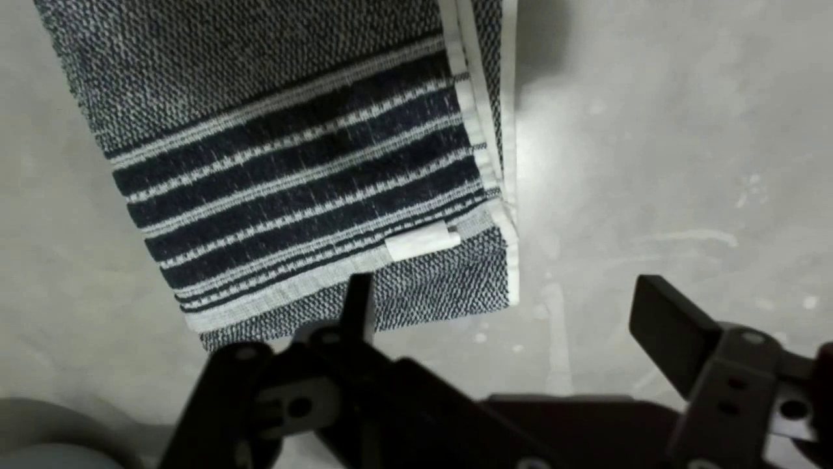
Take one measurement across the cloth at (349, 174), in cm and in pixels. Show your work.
Physical span ≈ 21.4 cm
Edges: (112, 176), (515, 173)
Span in pixels = √((515 - 112)² + (176 - 173)²) = 403 px
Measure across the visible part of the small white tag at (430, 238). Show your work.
Physical span ≈ 3.7 cm
Edges: (389, 252), (454, 231)
Span in pixels = √((454 - 389)² + (252 - 231)²) = 68 px
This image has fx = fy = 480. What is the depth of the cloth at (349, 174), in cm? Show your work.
Distance from the camera = focal length · physical span / span in pixels = 480 · 21.4 / 403 = 25.5 cm
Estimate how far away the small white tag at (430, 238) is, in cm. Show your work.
Distance from the camera = focal length · physical span / span in pixels = 480 · 3.7 / 68 = 26.1 cm
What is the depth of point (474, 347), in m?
0.35
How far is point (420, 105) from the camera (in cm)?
23.2
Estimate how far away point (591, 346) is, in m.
0.34
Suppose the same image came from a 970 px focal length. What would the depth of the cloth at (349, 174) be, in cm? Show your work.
Distance from the camera = focal length · physical span / span in pixels = 970 · 21.4 / 403 = 51.5 cm
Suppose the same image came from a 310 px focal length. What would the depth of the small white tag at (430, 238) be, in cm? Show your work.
Distance from the camera = focal length · physical span / span in pixels = 310 · 3.7 / 68 = 16.9 cm
